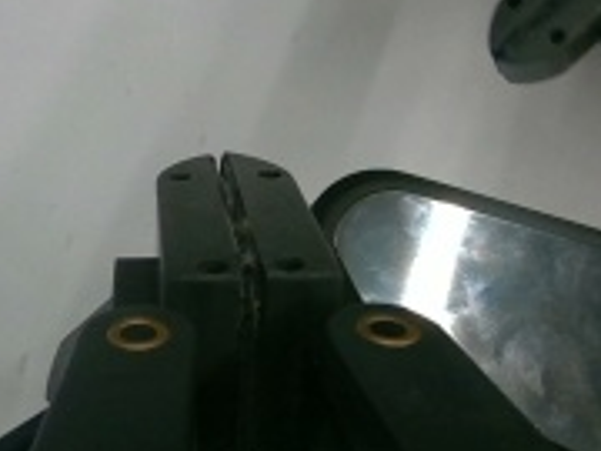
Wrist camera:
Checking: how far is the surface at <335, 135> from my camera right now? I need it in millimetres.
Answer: 244
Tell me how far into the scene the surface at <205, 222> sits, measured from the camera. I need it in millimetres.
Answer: 98
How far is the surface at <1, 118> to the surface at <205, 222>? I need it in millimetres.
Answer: 128
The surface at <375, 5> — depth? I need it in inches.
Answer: 10.7
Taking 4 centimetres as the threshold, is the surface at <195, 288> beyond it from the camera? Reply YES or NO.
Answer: YES
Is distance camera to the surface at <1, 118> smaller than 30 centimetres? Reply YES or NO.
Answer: YES
